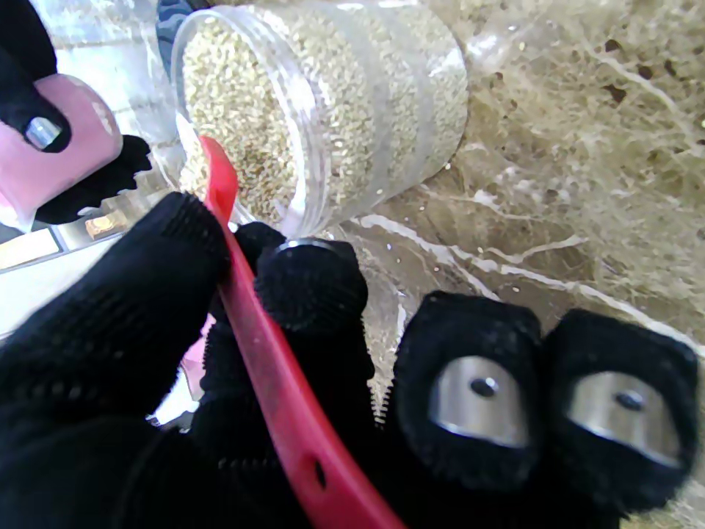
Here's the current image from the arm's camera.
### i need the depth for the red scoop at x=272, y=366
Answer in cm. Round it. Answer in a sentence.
The z-distance from the camera to the red scoop at x=272, y=366 is 7 centimeters.

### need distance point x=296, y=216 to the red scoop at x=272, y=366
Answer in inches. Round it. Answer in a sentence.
Taking depth into account, point x=296, y=216 and the red scoop at x=272, y=366 are 3 inches apart.

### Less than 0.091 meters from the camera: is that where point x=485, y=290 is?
no

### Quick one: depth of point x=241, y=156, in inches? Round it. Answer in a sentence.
Point x=241, y=156 sits 6 inches from the camera.

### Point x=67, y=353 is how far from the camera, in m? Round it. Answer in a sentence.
The camera is separated from point x=67, y=353 by 0.06 meters.

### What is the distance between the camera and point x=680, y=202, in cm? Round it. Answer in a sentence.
Point x=680, y=202 sits 14 centimeters from the camera.

